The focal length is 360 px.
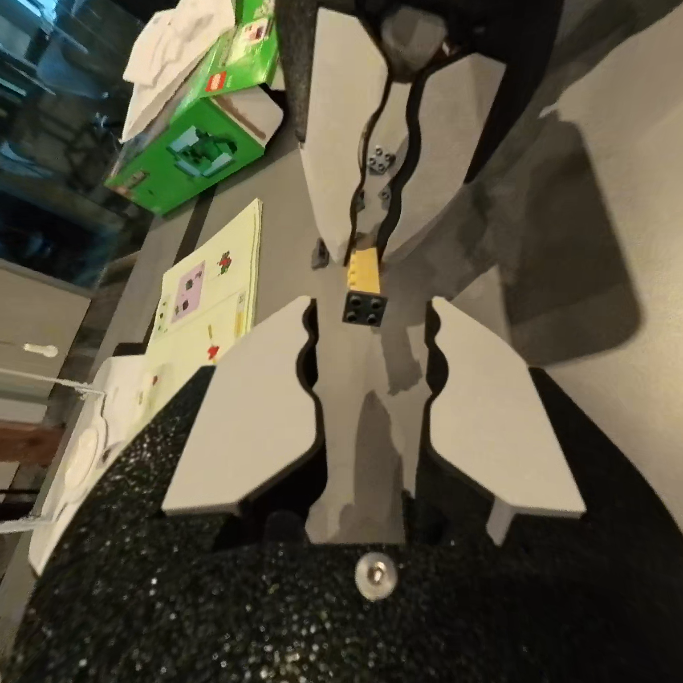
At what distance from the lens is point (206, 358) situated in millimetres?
326

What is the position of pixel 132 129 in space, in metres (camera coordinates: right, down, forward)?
(-0.244, -0.253, 0.435)

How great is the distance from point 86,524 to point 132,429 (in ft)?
1.12

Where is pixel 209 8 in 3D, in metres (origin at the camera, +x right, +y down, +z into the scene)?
(-0.131, -0.339, 0.359)

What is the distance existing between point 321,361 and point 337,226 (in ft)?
0.34

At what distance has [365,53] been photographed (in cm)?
11.8

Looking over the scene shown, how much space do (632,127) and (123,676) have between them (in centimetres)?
23.0

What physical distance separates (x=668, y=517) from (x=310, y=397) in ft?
0.23

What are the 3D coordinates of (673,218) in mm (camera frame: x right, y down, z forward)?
(130, -49, 127)

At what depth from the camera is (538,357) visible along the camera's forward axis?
0.15 m

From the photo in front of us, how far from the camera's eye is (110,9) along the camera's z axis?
9.107ft

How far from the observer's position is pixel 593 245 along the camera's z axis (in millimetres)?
144

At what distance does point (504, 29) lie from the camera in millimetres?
110

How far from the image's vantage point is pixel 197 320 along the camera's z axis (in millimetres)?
361

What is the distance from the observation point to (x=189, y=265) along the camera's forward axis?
0.42 m

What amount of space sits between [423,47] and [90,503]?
16.9cm

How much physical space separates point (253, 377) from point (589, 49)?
237mm

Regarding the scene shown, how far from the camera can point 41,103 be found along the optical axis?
3.12 m
